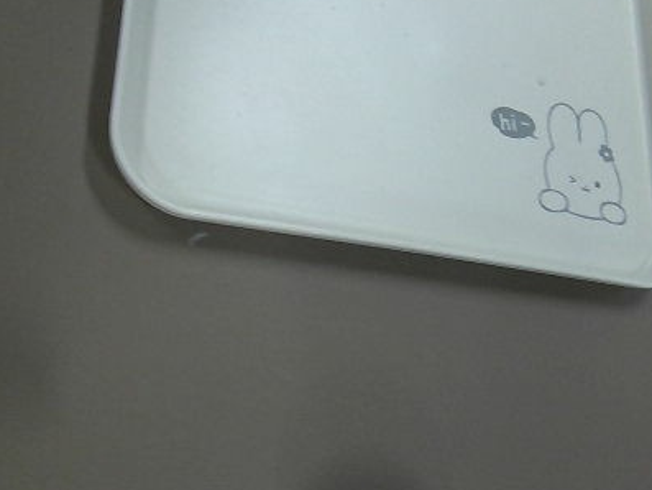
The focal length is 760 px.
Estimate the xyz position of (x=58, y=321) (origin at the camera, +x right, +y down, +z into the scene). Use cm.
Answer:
(-9.5, 2.7, 26.7)

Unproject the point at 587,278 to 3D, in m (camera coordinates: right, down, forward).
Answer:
(0.127, 0.016, 0.382)

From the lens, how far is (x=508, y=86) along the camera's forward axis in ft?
1.300

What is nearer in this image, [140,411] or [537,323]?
[140,411]

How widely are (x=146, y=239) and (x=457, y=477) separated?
0.544ft

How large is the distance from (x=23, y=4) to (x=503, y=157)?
9.06 inches

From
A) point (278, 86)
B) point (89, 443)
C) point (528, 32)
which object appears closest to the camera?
point (89, 443)

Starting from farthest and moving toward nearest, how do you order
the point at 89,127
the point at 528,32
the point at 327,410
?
the point at 528,32
the point at 327,410
the point at 89,127

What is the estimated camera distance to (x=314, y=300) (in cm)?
31.7

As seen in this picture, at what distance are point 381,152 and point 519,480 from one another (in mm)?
159

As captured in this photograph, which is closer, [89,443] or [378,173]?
[89,443]

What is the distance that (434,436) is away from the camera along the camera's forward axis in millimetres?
330

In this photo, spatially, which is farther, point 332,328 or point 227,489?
point 332,328

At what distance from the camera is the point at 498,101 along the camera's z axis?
0.391 meters

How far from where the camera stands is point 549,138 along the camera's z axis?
402mm

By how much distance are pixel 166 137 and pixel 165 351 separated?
0.277 ft

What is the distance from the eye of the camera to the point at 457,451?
33.3cm

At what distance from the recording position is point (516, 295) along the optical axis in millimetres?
369

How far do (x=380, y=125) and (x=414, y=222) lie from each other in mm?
47

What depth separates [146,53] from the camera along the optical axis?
304 mm

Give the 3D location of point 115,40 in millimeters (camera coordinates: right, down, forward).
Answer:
(-84, -82, 302)

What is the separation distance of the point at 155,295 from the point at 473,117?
186 mm

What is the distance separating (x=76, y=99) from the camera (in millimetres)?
288
